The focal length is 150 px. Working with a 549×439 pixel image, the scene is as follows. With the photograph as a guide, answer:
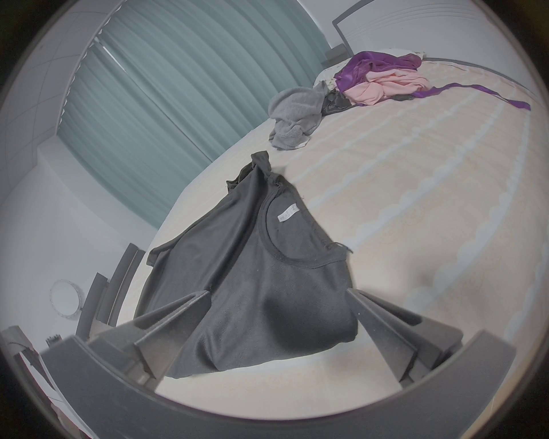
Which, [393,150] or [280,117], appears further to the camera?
[280,117]

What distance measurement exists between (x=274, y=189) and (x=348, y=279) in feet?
0.60

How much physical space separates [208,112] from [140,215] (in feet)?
6.45

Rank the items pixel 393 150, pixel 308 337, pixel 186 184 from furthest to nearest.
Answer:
pixel 186 184 > pixel 393 150 > pixel 308 337

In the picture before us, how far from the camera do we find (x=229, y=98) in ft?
3.70

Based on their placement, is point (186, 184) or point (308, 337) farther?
point (186, 184)

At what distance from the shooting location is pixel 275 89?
111.3 cm

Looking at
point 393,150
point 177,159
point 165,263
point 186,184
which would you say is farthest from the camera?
point 186,184

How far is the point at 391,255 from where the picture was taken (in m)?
0.10

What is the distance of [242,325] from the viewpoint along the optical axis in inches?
5.27

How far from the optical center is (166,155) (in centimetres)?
139.2

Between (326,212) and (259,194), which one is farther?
(259,194)

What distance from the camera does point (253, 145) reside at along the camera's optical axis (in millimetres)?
621

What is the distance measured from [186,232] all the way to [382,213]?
1.517 feet

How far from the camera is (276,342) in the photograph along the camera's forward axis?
0.10 metres

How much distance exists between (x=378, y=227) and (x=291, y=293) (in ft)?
0.34

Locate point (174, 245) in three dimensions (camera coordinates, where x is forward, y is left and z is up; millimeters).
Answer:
(414, 315, -80)

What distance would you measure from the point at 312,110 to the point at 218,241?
406 millimetres

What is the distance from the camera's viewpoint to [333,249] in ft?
0.44

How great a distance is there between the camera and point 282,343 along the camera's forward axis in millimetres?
103

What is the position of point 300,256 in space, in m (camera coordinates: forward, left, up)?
(0.150, -0.028, -0.038)

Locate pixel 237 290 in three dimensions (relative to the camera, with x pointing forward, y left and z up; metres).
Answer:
(0.168, 0.045, -0.087)

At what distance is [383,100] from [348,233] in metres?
0.39
